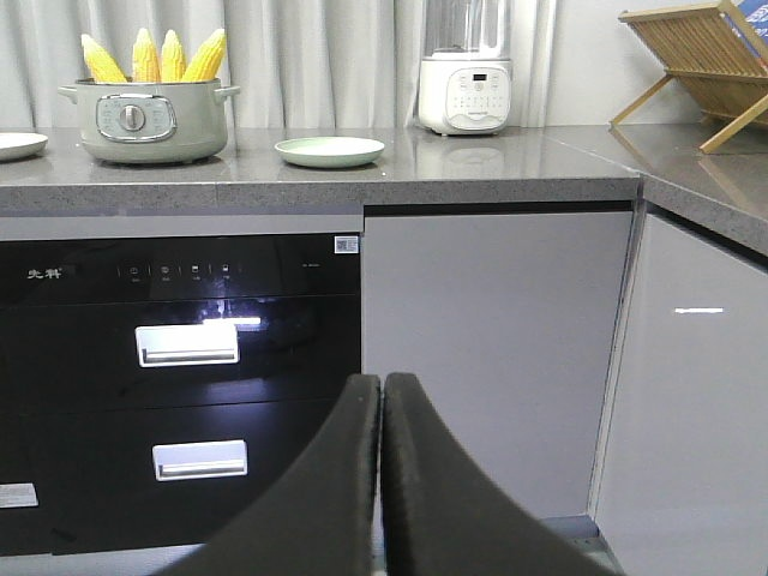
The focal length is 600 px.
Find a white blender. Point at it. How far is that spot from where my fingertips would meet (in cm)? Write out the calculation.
Where the fingertips would meet: pixel (386, 417), depth ≈ 12.0 cm
White blender: pixel (465, 78), depth ≈ 132.8 cm
Ahead = object depth - fingertip depth = 132.8 - 12.0 = 120.8 cm
Right of the fingertips ≈ 17.4 cm
Down from the fingertips ≈ -45.2 cm
Total distance = √(ahead² + right² + down²) = √(120.8² + 17.4² + (-45.2)²) = 130.1 cm
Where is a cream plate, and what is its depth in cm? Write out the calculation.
Position in the image: (289, 149)
Opposite edges: (277, 152), (381, 152)
Size in the image = 381 - 277 = 104 px
Physical size ≈ 17.8 cm
Depth = focal length × physical size / size in the image = 600 × 17.8 / 104 = 102.7 cm
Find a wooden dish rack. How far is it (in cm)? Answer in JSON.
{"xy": [700, 41], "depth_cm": 119.9}
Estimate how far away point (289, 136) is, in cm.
138.5
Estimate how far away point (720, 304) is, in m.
0.829
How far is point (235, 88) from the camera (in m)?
1.072
